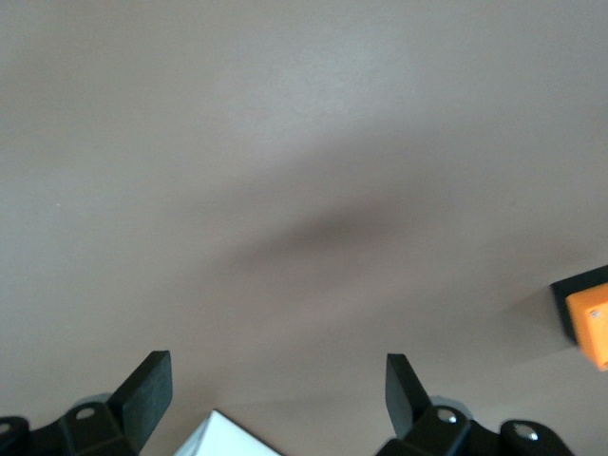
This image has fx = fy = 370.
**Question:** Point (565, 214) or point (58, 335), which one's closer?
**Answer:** Point (565, 214).

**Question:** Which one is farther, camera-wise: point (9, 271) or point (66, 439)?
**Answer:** Point (9, 271).

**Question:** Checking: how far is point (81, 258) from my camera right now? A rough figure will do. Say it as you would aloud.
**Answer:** Forty-five centimetres.

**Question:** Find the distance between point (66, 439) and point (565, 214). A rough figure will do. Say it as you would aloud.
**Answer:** Forty-seven centimetres.

